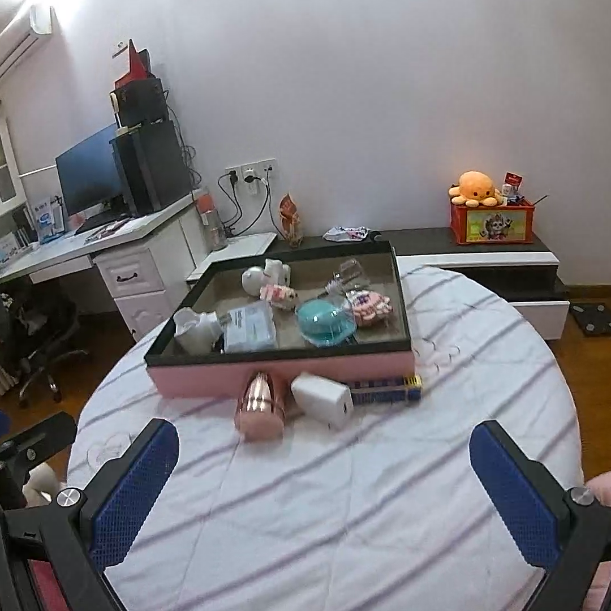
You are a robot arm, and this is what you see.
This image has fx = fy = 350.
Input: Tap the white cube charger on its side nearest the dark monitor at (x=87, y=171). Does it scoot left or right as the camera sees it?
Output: right
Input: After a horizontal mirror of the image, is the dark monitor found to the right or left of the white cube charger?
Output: right
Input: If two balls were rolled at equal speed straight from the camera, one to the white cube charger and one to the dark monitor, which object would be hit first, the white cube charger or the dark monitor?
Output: the white cube charger
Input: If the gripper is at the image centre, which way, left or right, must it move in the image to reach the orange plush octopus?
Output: right
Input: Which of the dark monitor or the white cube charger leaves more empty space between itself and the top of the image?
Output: the white cube charger
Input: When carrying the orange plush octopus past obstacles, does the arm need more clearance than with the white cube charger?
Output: yes
